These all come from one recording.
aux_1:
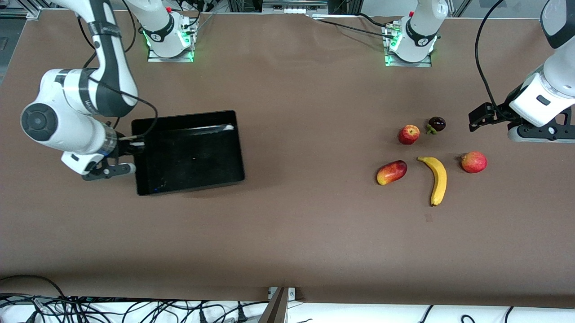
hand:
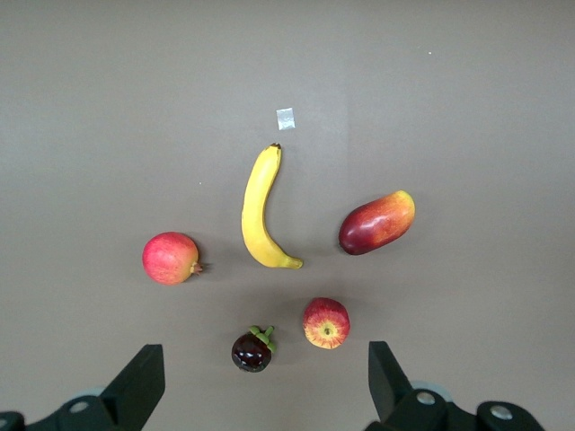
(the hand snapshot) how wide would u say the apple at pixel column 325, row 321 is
6.6 cm

